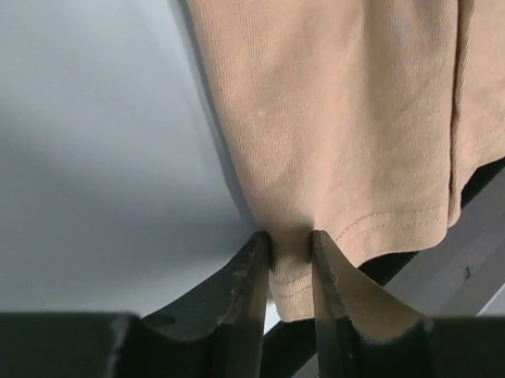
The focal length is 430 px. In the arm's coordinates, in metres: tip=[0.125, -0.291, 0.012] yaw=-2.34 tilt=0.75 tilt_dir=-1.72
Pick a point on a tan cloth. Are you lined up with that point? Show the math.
Tan cloth: pixel (380, 60)
Going straight down, the gripper lands at: (286, 241)
Gap right in the picture ≈ 0.043 m
Gap up in the picture ≈ 0.057 m
Picture right, in the arm's axes = (cos(yaw), sin(yaw)) = (cos(-2.34), sin(-2.34)) = (-0.696, -0.718)
Picture up, in the arm's axes = (-sin(yaw), cos(yaw)) = (0.718, -0.696)
Move = gap right × picture right + gap up × picture up = 0.043 × (-0.696, -0.718) + 0.057 × (0.718, -0.696) = (0.011, -0.071) m
Target = tip + move = (0.125, -0.291) + (0.011, -0.071) = (0.136, -0.362) m
Length of the move = √(0.011² + (-0.071)²) = 0.072 m
Lined up (within 0.02 m)? 0.072 ≥ 0.02, so no
